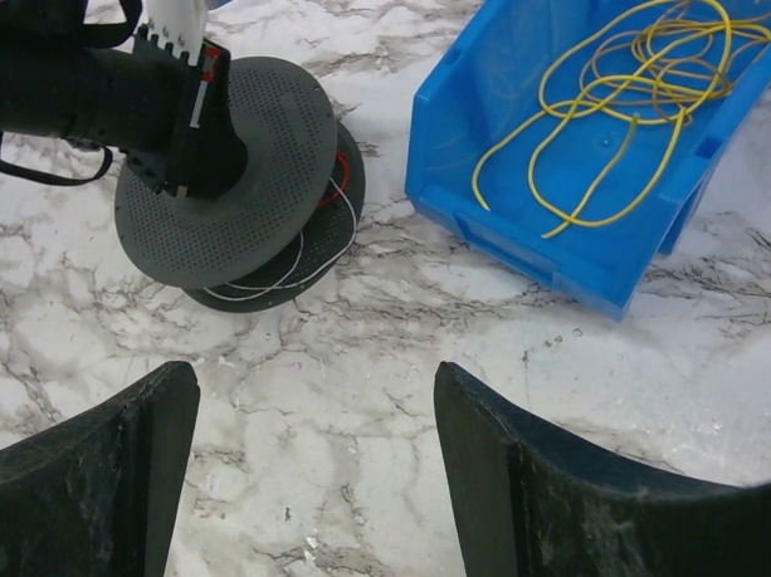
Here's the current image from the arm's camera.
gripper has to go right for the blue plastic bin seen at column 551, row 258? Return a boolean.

true

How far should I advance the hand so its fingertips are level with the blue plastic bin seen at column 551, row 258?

14 cm

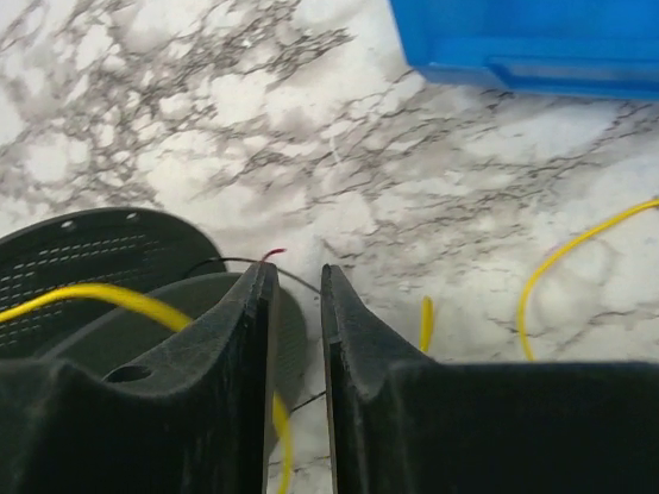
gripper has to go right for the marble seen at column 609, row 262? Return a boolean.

true

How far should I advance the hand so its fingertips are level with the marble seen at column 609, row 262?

6 cm

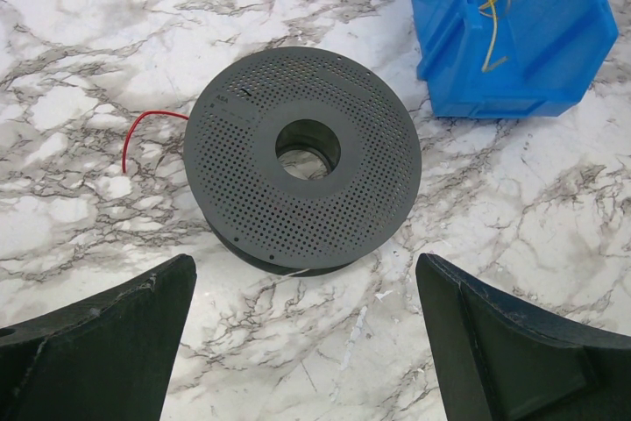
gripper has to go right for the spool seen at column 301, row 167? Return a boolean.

false

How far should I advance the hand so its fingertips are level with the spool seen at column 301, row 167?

20 cm

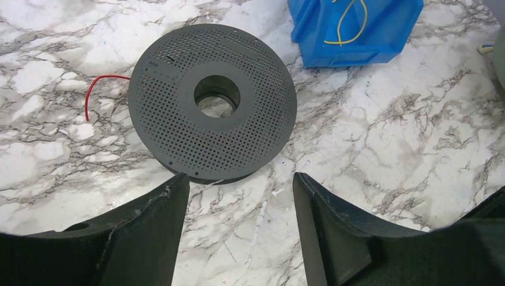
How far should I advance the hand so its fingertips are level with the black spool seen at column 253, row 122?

14 cm

